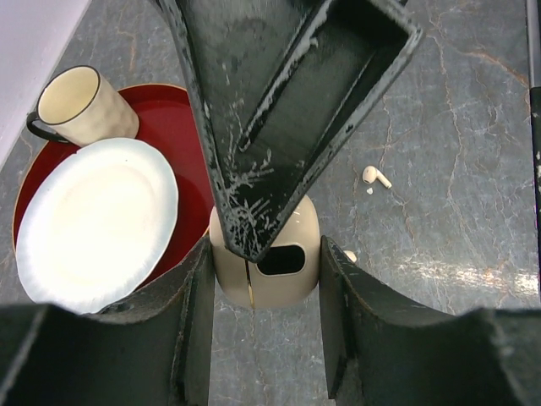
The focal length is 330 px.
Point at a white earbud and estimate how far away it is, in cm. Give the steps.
Location: (370, 173)
Opposite edges: (363, 173), (387, 178)
Apparent size = √((387 − 363)² + (178 − 173)²) = 25 px
Physical size ≈ 2.6 cm
Depth = focal length × physical size ÷ apparent size = 330 × 2.6 ÷ 25 = 34.3 cm
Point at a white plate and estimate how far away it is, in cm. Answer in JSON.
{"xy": [100, 217], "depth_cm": 39.8}
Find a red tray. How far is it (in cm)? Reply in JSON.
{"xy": [162, 107], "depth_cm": 46.6}
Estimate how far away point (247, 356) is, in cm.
31.8
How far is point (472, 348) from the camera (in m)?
0.040
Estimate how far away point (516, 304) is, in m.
0.279
